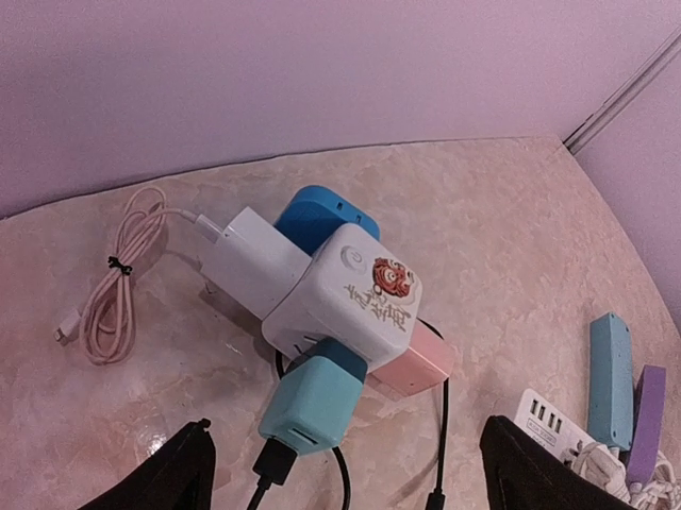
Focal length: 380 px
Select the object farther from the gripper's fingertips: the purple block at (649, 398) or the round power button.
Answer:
The purple block
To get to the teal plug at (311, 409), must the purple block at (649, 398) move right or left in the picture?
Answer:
Left
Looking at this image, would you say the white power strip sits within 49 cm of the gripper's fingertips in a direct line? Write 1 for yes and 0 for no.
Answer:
1
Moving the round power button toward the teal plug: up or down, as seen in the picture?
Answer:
Down
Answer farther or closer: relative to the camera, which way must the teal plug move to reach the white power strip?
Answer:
Farther
